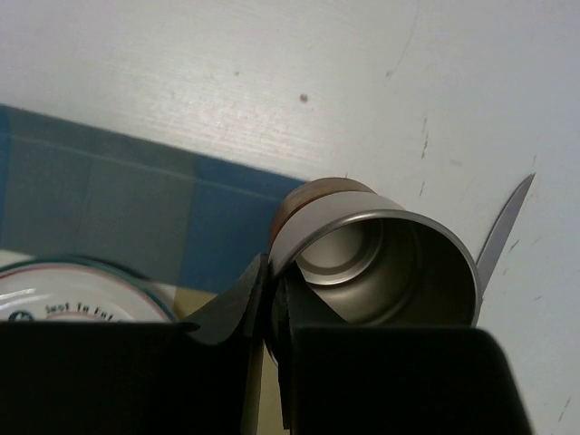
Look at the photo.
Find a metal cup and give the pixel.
(381,263)
